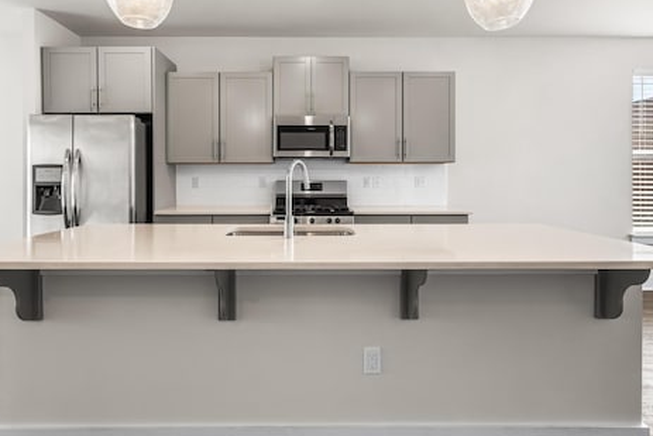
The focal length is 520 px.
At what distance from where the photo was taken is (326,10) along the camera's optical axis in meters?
4.16

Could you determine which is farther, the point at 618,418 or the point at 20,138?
the point at 20,138

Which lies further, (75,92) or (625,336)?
(75,92)

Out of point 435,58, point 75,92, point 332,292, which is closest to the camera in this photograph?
point 332,292

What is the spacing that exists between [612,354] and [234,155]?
3334 mm

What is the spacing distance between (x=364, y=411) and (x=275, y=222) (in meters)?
2.38

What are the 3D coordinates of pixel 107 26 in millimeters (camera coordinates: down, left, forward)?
(-1724, 1966, 4540)

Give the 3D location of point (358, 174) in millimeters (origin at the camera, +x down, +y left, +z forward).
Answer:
(-427, -310, 5005)

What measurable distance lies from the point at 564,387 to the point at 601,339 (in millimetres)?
240

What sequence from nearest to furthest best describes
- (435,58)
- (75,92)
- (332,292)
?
(332,292)
(75,92)
(435,58)

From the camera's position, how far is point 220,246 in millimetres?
1991

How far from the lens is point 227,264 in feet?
5.42

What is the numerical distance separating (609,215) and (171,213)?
164 inches

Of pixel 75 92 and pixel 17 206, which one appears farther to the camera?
pixel 17 206

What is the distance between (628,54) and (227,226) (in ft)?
14.8

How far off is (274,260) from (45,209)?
3018 mm

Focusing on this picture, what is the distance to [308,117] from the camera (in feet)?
14.7

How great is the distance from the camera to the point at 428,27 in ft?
15.3

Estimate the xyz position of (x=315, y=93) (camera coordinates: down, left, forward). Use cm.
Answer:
(-110, 10, 452)

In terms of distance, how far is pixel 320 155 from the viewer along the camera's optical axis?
14.8 ft

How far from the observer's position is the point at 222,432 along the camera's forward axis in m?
2.08

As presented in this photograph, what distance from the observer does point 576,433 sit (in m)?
2.10

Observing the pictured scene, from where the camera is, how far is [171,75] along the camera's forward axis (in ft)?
14.5
